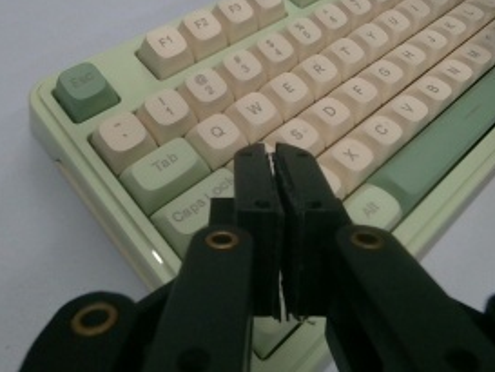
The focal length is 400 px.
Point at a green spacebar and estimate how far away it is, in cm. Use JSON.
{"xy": [416, 167], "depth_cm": 14.7}
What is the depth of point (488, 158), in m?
0.160
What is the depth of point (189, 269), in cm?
6.3
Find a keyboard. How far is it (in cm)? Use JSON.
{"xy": [385, 58], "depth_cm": 18.0}
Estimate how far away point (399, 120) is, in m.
0.159
